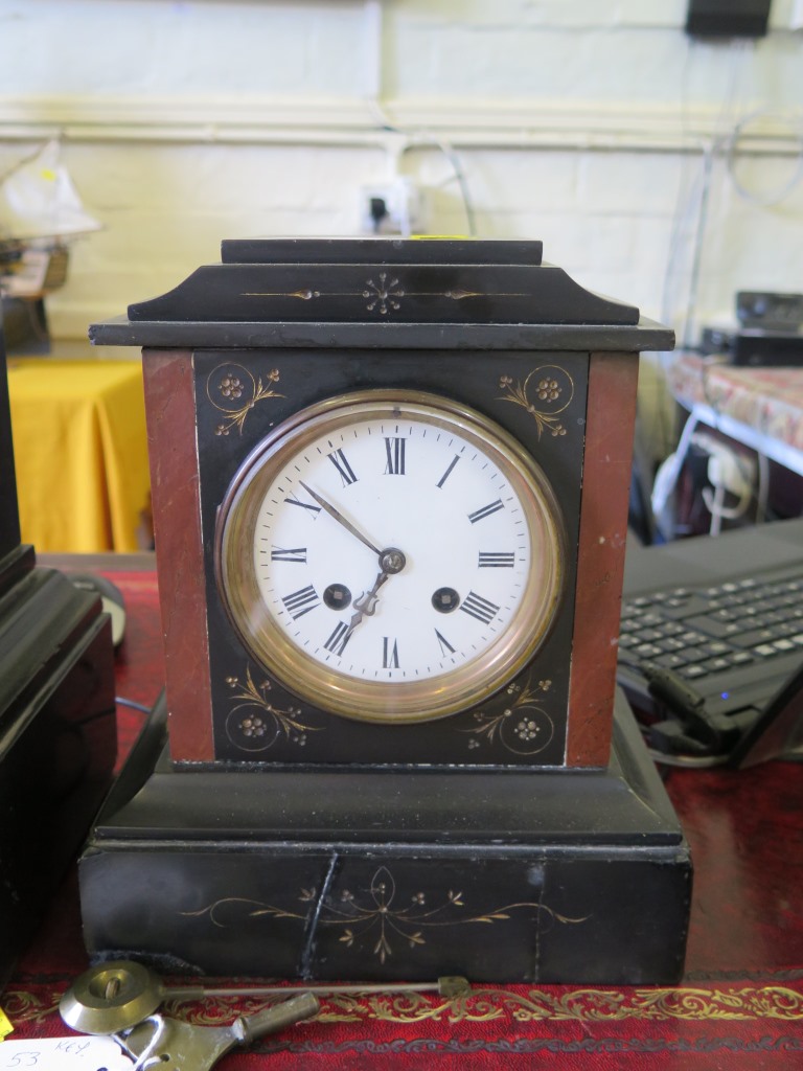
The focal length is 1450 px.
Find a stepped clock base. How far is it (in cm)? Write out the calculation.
Location: (392, 872)
Edge pixels: (84, 867), (687, 876)
Span in pixels = sqrt((687 - 84)^2 + (876 - 867)^2) = 603 px
Real span: about 23.7 cm
Distance from the camera = focal length * real span / span in pixels = 1450 * 23.7 / 603 = 57.0 cm
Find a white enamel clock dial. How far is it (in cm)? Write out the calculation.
Location: (391, 554)
Edge pixels: (218, 529), (558, 584)
Span in pixels = sqrt((558 - 218)^2 + (584 - 529)^2) = 344 px
Real span: about 13.8 cm
Distance from the camera = focal length * real span / span in pixels = 1450 * 13.8 / 344 = 58.2 cm
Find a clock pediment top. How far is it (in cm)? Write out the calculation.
Location: (382, 299)
Edge pixels: (94, 324), (668, 333)
Span in pixels = sqrt((668 - 94)^2 + (333 - 324)^2) = 574 px
Real span: about 21.8 cm
Distance from the camera = focal length * real span / span in pixels = 1450 * 21.8 / 574 = 55.1 cm
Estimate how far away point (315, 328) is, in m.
0.548
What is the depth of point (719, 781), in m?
0.689
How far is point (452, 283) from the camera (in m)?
0.549
